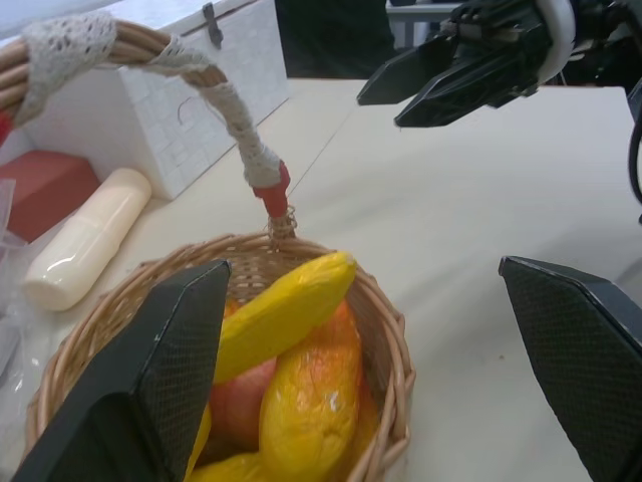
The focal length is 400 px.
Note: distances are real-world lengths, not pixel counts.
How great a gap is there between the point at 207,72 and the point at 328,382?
15.0cm

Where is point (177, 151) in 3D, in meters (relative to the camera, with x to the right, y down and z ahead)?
(-0.183, -0.118, 0.510)

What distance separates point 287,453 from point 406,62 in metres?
0.226

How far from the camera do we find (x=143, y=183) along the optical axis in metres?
0.506

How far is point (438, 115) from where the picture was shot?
20.0 cm

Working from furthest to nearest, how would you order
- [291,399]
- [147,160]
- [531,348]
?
[147,160]
[291,399]
[531,348]

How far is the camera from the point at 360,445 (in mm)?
179

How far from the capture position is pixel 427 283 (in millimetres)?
356

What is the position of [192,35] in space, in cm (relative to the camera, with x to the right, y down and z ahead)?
(-15.7, -25.7, 48.8)

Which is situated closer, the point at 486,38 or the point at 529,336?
the point at 529,336

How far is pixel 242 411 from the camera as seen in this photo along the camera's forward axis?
22.0 centimetres

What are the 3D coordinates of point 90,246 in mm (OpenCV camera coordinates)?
(-238, 4, 412)

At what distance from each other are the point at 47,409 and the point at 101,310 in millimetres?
65

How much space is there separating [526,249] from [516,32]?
0.772 ft

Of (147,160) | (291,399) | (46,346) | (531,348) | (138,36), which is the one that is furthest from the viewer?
(147,160)

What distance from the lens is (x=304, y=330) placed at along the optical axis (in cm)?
20.3

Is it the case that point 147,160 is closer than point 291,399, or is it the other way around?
point 291,399

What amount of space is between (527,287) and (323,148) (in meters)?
0.518

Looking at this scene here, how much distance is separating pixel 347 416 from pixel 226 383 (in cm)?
8.0

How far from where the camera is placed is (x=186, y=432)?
0.230 ft

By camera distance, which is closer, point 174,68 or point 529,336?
point 529,336

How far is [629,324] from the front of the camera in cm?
6.2

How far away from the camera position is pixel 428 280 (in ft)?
1.177
